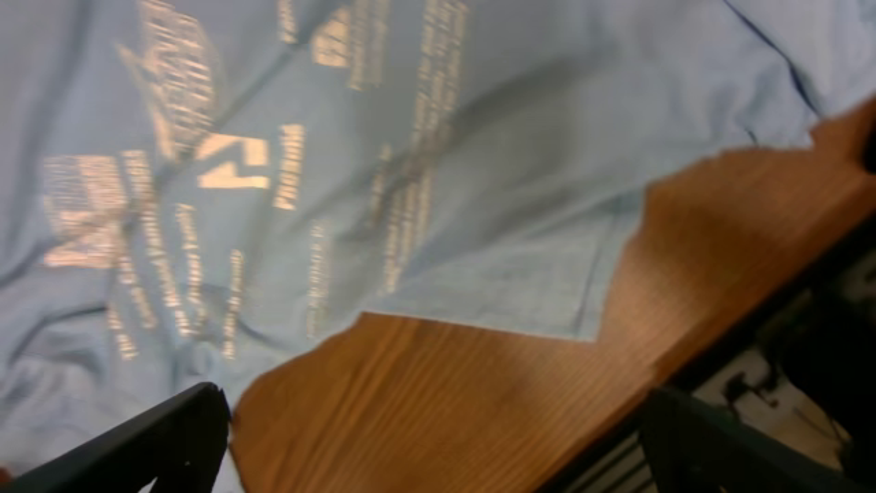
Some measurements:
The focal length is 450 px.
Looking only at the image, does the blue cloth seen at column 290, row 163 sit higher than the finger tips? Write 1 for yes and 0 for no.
1
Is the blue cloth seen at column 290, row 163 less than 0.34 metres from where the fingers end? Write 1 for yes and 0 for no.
1
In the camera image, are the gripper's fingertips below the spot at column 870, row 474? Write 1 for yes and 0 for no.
0
